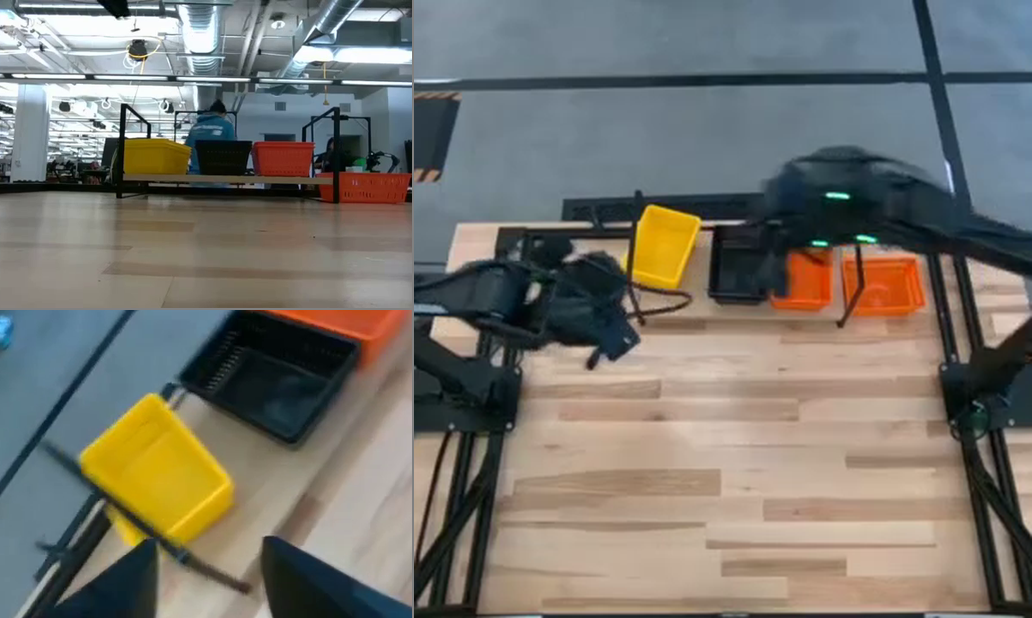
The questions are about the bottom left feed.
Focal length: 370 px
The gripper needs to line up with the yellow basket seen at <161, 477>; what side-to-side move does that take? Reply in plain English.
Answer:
Looks like 1.1 inches to the left.
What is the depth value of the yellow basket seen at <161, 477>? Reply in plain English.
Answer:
The yellow basket seen at <161, 477> sits about 17.2 inches away.
